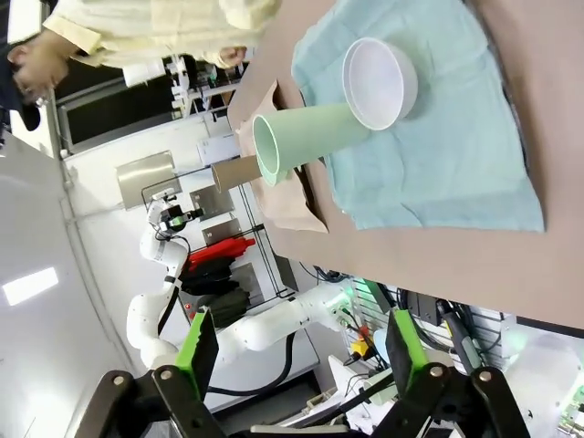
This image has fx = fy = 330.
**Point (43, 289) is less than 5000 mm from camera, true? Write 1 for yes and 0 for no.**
1

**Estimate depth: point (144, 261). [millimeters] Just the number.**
3913

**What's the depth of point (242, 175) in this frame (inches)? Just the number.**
37.1

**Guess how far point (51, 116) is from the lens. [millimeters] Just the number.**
3291

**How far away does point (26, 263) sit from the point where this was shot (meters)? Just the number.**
2.279

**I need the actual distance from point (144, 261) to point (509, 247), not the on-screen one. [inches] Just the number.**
165.1

